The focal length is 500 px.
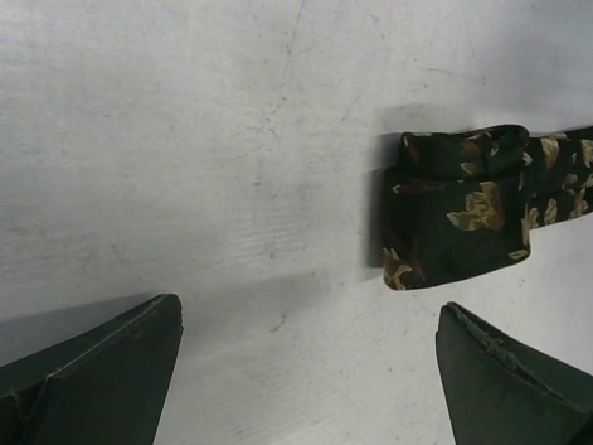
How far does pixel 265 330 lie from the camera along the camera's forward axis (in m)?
0.181

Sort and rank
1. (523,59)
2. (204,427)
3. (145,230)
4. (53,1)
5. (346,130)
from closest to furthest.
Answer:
1. (53,1)
2. (145,230)
3. (204,427)
4. (346,130)
5. (523,59)

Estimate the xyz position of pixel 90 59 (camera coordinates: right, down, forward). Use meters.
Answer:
(-0.051, -0.040, 0.127)

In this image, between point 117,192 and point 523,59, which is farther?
point 523,59

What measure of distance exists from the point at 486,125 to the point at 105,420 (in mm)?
228

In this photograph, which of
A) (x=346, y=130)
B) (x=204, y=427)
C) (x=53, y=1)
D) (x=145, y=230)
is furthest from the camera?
(x=346, y=130)

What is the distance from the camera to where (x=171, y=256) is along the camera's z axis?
0.495ft

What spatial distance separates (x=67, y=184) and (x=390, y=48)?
0.133 m

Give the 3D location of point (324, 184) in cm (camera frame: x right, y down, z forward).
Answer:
(1.1, -1.4, 18.8)

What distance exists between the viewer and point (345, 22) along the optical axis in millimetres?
181

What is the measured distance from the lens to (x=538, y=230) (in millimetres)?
324

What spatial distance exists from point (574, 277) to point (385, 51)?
0.295 meters

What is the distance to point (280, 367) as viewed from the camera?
0.189 meters

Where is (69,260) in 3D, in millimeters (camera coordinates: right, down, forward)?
(-59, 10, 132)

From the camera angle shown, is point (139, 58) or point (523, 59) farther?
point (523, 59)

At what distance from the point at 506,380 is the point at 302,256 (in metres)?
0.107

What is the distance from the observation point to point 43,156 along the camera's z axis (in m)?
0.124

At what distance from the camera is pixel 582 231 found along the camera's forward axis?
1.249 ft

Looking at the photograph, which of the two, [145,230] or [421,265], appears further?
[421,265]

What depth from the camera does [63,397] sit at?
0.281 feet

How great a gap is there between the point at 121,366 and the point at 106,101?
0.221 ft

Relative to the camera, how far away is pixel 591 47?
327mm
